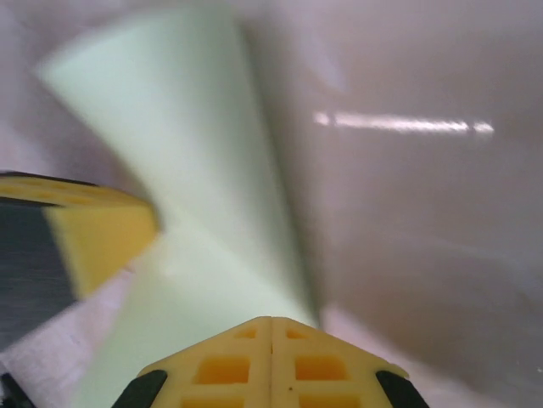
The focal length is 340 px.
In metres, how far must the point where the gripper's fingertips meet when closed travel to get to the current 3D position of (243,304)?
0.03

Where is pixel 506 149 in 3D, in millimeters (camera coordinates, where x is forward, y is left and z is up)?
(66, -47, 12)

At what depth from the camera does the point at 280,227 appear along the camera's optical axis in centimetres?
10.1

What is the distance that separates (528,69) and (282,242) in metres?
0.07

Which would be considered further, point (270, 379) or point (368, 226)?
point (368, 226)

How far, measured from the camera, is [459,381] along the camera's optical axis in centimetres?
8.3

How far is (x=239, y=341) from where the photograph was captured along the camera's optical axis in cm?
7.5

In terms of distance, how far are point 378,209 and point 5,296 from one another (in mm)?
118

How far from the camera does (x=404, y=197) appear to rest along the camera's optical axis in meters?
0.08

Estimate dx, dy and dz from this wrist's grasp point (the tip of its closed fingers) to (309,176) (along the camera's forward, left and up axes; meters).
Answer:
(0.001, -0.010, 0.044)

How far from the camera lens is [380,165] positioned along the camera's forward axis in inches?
3.20

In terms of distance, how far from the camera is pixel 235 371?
7.1 cm

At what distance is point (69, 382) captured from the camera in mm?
285

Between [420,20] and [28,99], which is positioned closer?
[420,20]

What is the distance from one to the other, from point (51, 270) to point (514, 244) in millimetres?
130

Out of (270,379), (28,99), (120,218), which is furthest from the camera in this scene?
(28,99)

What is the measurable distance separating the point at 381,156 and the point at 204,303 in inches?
3.64

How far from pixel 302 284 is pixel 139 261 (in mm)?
94

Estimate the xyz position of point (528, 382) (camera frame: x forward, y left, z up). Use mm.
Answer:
(74, -57, -39)

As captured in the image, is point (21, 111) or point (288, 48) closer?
point (288, 48)

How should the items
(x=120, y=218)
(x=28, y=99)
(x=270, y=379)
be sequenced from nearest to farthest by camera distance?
(x=270, y=379) → (x=120, y=218) → (x=28, y=99)

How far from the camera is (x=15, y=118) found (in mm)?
210

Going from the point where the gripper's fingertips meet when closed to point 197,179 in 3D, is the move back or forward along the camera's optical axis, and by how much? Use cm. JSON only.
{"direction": "forward", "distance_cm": 2.1}

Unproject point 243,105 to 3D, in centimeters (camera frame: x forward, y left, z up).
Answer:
(9.7, 0.8, 3.0)

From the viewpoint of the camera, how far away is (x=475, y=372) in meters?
0.08

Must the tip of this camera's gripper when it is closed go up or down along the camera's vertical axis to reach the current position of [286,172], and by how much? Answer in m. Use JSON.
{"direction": "up", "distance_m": 0.045}

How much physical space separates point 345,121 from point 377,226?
0.03 meters
